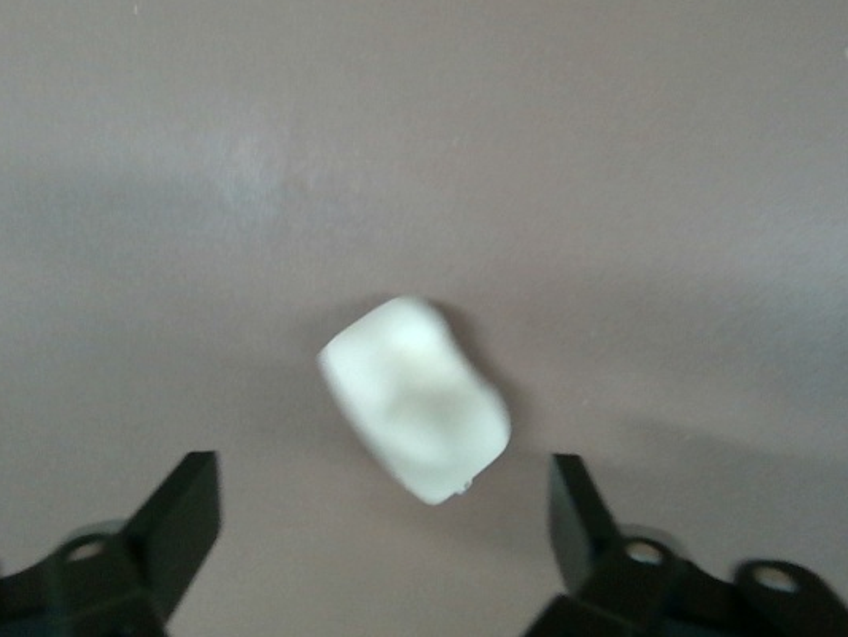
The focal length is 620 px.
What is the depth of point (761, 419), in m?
0.208
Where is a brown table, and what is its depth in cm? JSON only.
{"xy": [417, 64], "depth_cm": 22.2}
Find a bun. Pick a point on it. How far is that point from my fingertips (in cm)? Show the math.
Where the fingertips would meet: pixel (383, 495), depth: about 16.4 cm
Bun: pixel (417, 398), depth: about 21.9 cm
Forward = object depth - fingertip depth = 21.9 - 16.4 = 5.5 cm
Right of the fingertips: about 0.9 cm
Down from the fingertips: about -1.4 cm
Distance = sqrt(forward^2 + right^2 + down^2) = sqrt(5.5^2 + 0.9^2 + (-1.4)^2) = 5.7 cm
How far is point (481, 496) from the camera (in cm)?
22.3
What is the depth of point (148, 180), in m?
0.240
